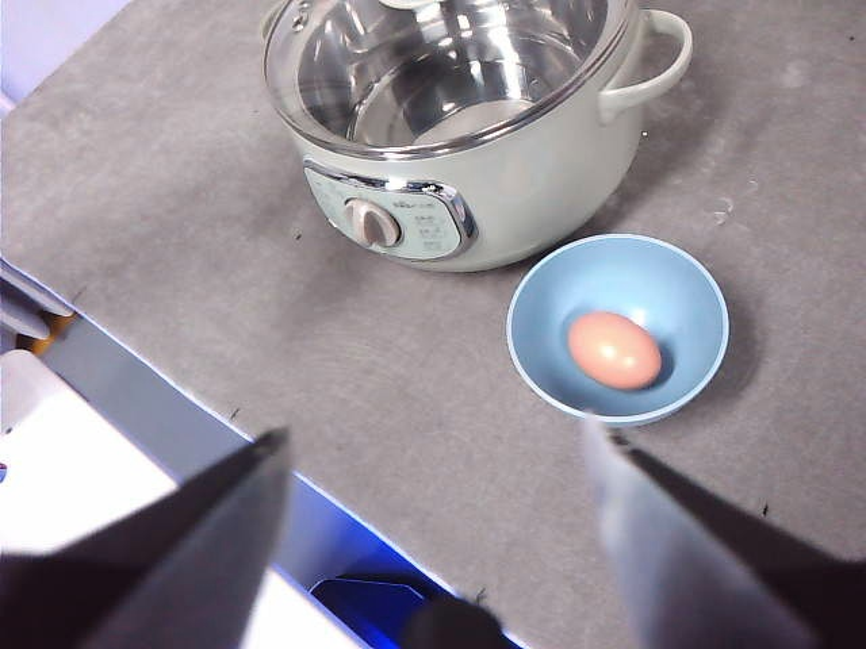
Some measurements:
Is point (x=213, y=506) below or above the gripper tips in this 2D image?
below
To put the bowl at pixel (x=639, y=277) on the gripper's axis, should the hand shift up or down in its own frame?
down
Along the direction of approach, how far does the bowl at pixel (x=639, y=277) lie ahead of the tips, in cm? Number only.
25.1
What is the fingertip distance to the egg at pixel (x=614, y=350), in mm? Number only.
246
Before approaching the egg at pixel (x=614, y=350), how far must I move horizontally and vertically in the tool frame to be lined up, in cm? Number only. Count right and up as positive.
(+10.1, -7.2)
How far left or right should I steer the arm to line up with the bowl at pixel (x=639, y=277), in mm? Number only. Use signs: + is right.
+123
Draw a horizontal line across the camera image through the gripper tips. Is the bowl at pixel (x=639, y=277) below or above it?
above
